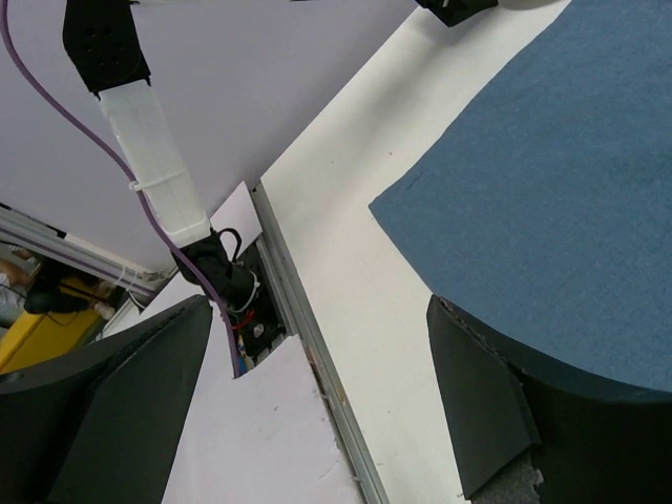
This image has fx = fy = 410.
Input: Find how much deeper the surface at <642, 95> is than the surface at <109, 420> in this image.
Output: Depth difference is 28.1 cm.
